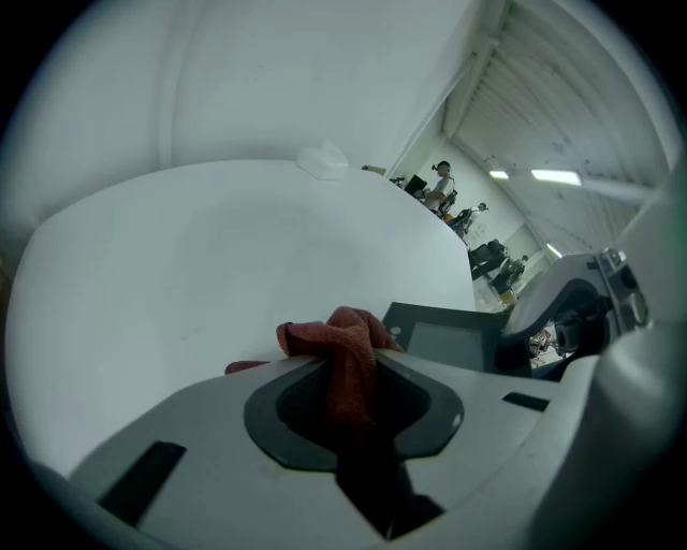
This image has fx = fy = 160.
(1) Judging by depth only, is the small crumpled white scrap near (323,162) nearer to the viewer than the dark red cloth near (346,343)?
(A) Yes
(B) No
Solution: B
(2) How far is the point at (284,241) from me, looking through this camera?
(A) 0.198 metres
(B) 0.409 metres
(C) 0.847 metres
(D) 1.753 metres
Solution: A
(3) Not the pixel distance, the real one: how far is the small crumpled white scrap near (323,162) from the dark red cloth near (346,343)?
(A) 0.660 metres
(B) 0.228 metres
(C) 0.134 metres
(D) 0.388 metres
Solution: D
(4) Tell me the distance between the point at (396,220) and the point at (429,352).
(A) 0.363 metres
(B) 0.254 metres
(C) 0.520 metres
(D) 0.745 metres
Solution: A
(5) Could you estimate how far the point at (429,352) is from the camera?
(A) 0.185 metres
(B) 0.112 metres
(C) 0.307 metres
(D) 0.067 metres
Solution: B
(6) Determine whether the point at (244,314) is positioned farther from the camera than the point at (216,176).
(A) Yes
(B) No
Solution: B
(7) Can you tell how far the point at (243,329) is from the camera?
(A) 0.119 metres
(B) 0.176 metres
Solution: A
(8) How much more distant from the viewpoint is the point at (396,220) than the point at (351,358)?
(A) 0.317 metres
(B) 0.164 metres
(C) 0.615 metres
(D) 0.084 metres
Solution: A
